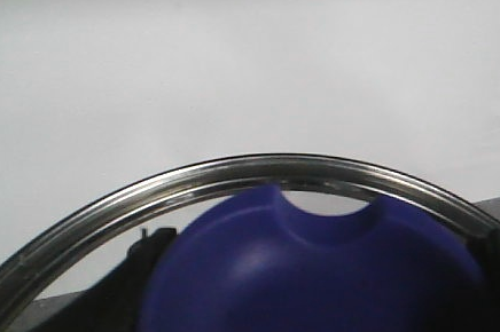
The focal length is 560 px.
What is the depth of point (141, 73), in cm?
36.1
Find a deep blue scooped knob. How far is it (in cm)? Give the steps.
Pixel: (281, 306)
Edge pixels: (145, 297), (489, 297)
Size in pixels = 489 − 145 = 344 px
Actual size ≈ 5.6 cm
Depth = focal length × actual size ÷ size in pixels = 560 × 5.6 ÷ 344 = 9.1 cm
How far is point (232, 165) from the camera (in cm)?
17.2
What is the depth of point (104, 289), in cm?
8.6
